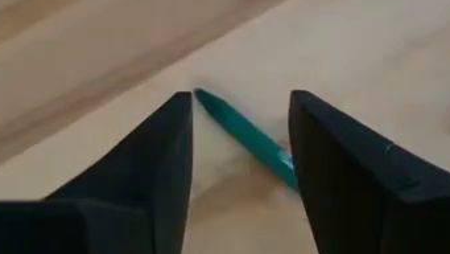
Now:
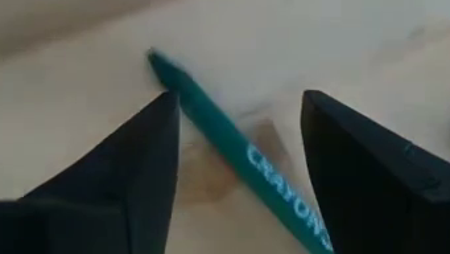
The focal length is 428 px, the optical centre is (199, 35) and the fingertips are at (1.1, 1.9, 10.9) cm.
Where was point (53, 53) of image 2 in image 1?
[119, 103]
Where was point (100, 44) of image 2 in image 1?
[156, 89]
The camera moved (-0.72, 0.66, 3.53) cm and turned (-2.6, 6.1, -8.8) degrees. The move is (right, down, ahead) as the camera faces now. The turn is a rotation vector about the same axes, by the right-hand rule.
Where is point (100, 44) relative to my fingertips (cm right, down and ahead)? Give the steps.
Same point in image 1: (156, 89)
Lens distortion: small
With the camera's turn undone = (156, 89) rotated by (2.6, -6.1, 8.8) degrees = (103, 59)
Parallax in y = 59 - 44 = 15 px
Pixels from centre = 59 - 35 = 24 px
Depth = (focal length * move down - pixels from centre * move ahead) / parallax = (428 * 0.66 - 24 * 3.53) / 15 = (282.48 - 84.72) / 15 = 197.76 / 15 = 13.2 cm
Right of the camera = (x - centre x) * depth / focal length = (100 - 199) * 13.2 / 428 = -3.1 cm
Down from the camera = (y - centre y) * depth / focal length = (44 - 35) * 13.2 / 428 = 0.3 cm
From the fingertips = (right, down, depth) - fingertips = (-3.1, 0.3, 13.2) - (1.1, 1.9, 10.9) = (-4.2, -1.6, 2.3) cm
Would the fingertips close on that exact spot? no
